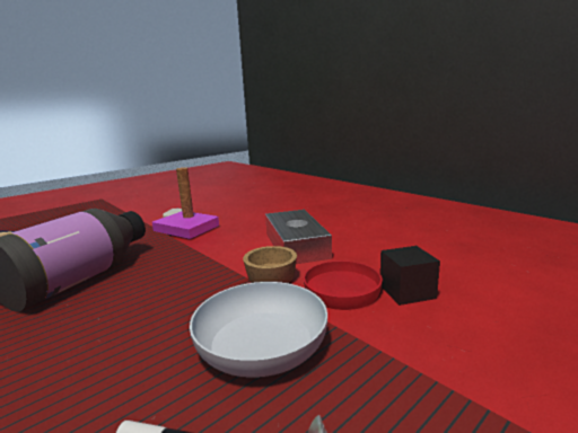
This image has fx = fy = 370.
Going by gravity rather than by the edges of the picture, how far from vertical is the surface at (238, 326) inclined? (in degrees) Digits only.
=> 90
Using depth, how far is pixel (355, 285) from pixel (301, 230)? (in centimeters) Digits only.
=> 8.5
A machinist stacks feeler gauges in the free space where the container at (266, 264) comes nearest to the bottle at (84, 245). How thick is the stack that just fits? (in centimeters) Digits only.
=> 11.2
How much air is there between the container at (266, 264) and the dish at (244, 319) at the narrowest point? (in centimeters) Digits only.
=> 2.6
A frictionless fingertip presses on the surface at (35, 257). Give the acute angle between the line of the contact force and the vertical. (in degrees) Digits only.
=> 60
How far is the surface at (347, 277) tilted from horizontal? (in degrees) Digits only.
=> 0
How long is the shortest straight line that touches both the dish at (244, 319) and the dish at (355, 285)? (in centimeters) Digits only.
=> 1.8
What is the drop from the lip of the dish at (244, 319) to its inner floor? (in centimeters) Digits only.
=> 1.8
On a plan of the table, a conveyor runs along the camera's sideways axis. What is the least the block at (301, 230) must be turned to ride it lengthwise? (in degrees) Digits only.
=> 76
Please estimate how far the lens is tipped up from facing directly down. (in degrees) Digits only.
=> 72
